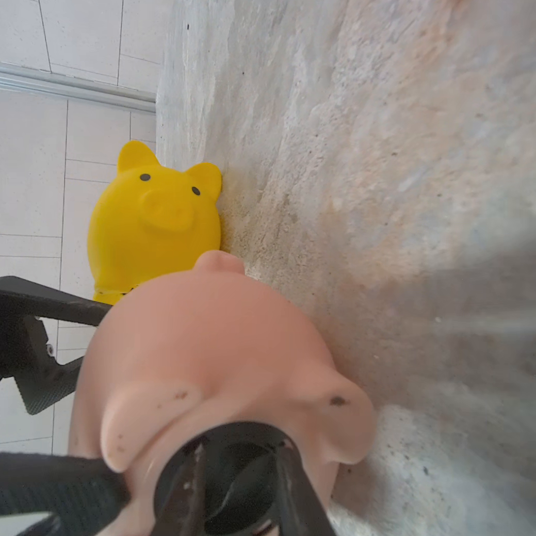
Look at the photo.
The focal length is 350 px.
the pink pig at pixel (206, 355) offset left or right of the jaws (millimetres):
left by 10
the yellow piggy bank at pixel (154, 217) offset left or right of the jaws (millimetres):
left by 61
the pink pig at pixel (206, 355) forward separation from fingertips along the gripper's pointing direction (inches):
0.5
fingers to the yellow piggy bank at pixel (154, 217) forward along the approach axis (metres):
0.163
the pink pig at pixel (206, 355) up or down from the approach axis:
up
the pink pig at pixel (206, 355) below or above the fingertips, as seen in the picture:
above
